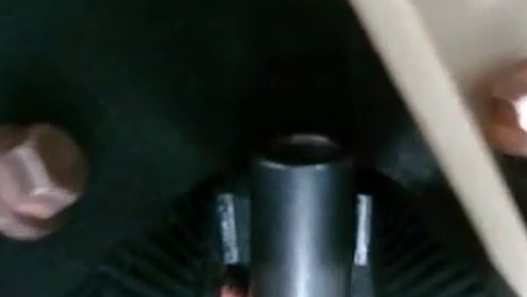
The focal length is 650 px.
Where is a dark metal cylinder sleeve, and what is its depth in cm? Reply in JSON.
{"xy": [302, 171], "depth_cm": 11.0}
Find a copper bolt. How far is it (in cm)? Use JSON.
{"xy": [24, 171], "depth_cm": 12.0}
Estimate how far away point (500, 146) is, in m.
0.131
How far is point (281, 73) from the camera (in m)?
0.136
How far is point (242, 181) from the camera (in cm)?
12.5
